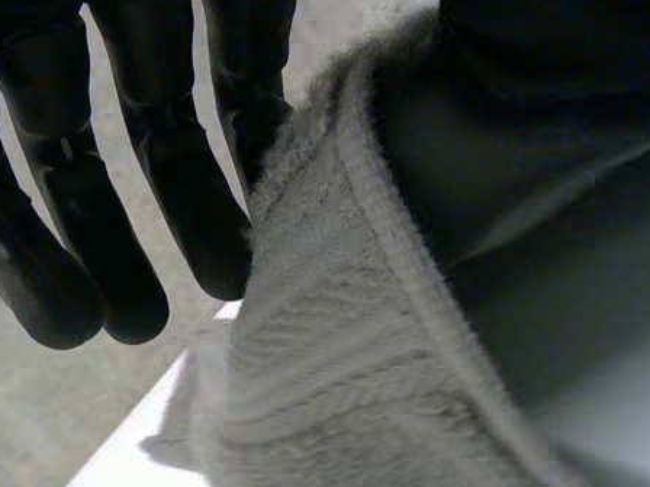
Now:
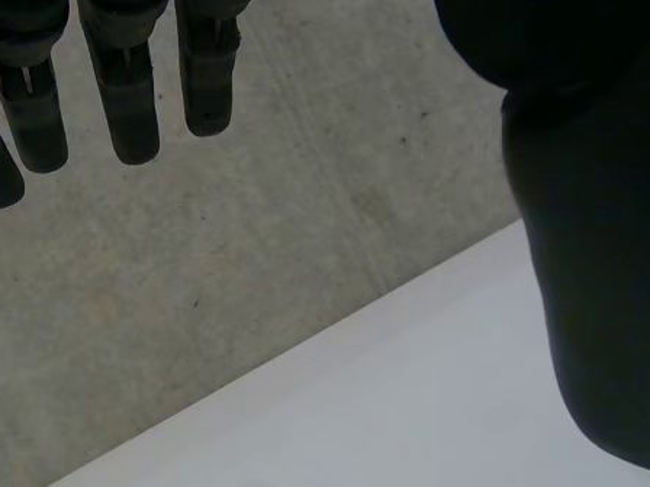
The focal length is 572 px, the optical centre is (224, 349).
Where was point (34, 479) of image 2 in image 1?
out of view
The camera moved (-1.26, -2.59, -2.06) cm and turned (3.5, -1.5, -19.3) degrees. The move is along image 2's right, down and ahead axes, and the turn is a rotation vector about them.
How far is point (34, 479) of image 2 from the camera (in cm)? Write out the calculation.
In image 1: out of view, so can't triangulate
Depth ≈ 64.4 cm
